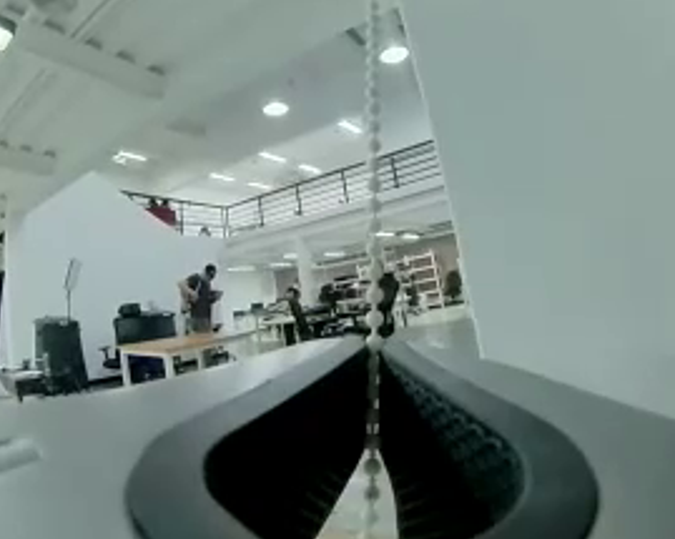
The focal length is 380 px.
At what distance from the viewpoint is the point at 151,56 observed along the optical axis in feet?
6.309

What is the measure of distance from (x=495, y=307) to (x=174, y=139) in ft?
14.189

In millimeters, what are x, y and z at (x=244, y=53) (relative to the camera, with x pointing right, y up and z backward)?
(-528, 1123, -1788)

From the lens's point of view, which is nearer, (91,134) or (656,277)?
(656,277)

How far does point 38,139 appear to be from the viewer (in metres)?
2.614

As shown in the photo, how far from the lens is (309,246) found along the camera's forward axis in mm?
4761

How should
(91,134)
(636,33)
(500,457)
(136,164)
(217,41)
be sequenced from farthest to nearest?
1. (136,164)
2. (91,134)
3. (217,41)
4. (636,33)
5. (500,457)

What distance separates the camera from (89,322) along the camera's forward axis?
4.061 m

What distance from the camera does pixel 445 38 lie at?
0.729 ft

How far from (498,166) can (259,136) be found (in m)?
3.984

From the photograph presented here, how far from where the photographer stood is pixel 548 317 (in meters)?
0.205

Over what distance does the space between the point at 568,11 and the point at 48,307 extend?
494.3 centimetres

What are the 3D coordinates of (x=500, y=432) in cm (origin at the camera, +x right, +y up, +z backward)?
(3.0, -3.3, -7.0)

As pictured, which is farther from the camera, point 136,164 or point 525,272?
point 136,164

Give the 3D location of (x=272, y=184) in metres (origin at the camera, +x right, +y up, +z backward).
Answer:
(-0.812, 1.018, -4.543)

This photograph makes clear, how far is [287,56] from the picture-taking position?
5.658ft

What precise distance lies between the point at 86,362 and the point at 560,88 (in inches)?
198.09

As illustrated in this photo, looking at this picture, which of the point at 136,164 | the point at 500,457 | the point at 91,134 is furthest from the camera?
the point at 136,164

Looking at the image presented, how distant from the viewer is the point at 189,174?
4243 mm

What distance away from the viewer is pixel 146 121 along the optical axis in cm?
226.1

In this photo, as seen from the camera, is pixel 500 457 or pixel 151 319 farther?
pixel 151 319

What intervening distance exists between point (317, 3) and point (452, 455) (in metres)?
1.979

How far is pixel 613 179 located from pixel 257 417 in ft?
0.696
